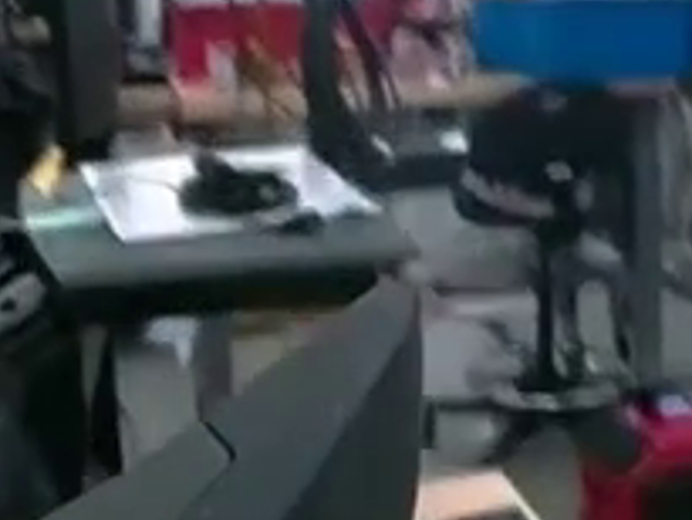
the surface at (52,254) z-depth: 117.1cm
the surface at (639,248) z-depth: 289.6cm
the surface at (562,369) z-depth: 311.3cm
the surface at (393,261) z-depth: 118.6cm
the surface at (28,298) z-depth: 43.9cm
